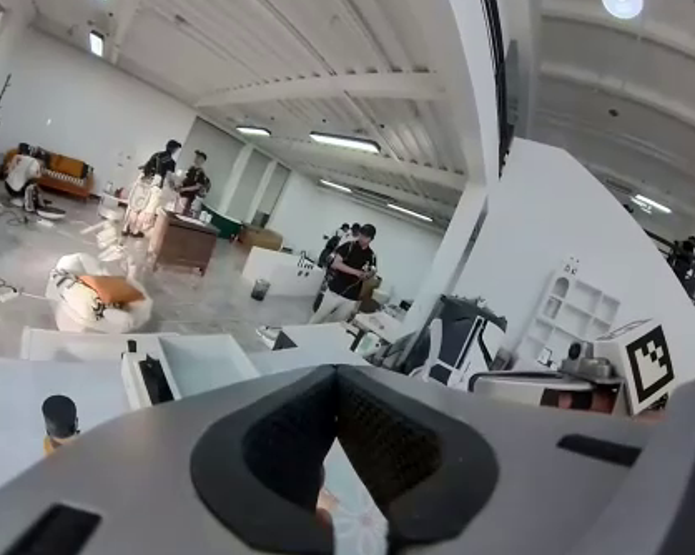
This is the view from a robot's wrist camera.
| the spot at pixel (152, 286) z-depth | 2.45 m. |
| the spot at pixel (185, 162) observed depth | 4.25 m. |
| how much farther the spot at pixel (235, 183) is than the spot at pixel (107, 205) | 1.51 m. |
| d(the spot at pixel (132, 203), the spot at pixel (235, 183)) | 2.27 m. |
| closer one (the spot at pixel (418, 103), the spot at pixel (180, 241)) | The spot at pixel (418, 103). |
